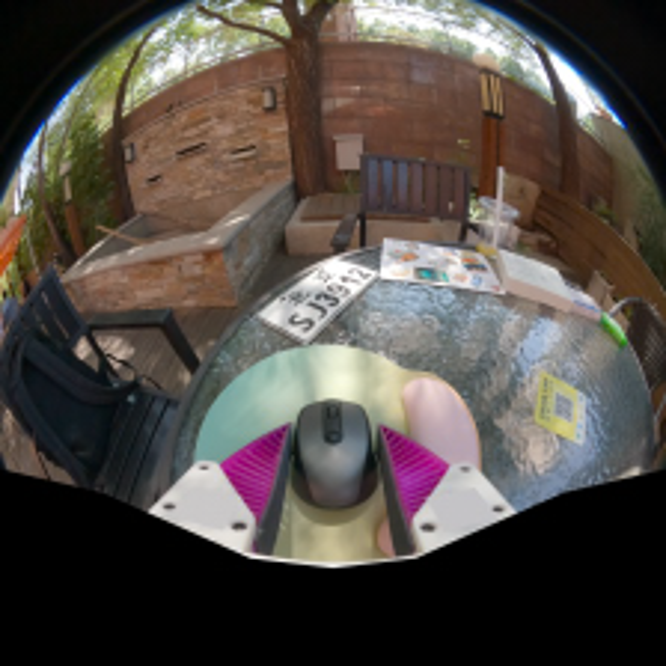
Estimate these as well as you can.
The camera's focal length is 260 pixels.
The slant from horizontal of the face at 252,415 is 1 deg.
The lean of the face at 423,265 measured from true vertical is 89 deg.
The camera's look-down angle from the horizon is 44 deg.
